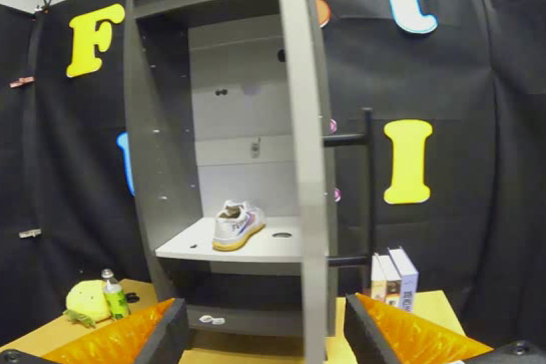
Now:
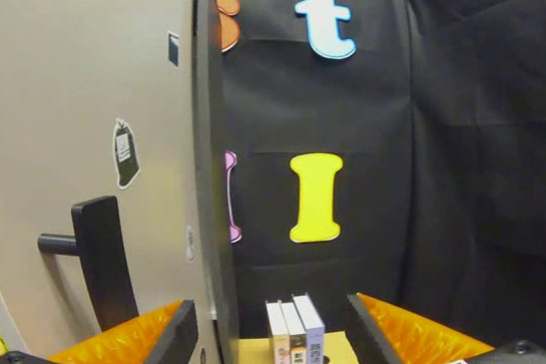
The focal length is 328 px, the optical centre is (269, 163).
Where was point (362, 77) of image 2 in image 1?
[445, 50]
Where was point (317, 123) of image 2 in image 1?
[408, 92]
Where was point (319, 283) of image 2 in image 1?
[413, 241]
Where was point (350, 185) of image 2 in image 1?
[439, 149]
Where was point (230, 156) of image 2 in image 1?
[333, 124]
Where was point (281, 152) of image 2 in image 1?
[376, 119]
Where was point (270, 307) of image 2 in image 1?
[371, 255]
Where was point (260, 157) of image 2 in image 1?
[358, 124]
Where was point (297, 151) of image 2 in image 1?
[390, 118]
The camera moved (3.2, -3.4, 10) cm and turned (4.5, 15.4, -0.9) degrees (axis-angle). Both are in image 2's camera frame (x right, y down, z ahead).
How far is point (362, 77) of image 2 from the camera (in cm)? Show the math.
In image 1: (445, 50)
Lens distortion: too large to triangulate
Depth by eye ≈ 92.8 cm
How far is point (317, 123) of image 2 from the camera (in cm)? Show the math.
In image 1: (408, 92)
Lens distortion: too large to triangulate
Depth by eye ≈ 91.1 cm
